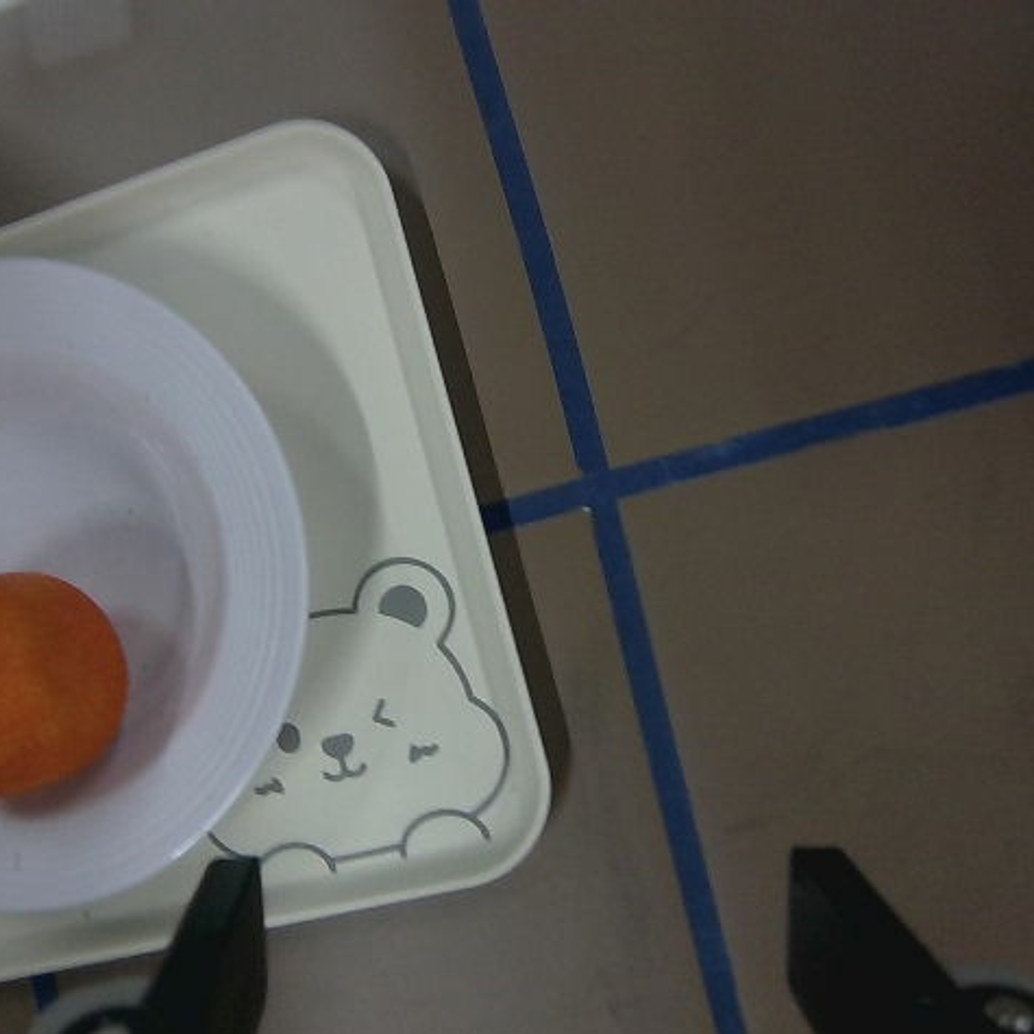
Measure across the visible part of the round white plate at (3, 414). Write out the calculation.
Actual span ≈ 22.1 cm
Edges: (26, 260), (26, 908)
Span in the image = 908 − 260 = 648 px
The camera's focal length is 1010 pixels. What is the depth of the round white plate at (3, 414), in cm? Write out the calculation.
Distance = focal length × actual span ÷ span in the image = 1010 × 22.1 ÷ 648 = 34.4 cm
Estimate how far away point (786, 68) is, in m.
0.318
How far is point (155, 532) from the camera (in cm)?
35.1
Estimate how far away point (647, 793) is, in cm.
32.9
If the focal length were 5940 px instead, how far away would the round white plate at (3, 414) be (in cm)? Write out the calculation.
Distance = focal length × actual span ÷ span in the image = 5940 × 22.1 ÷ 648 = 202.6 cm
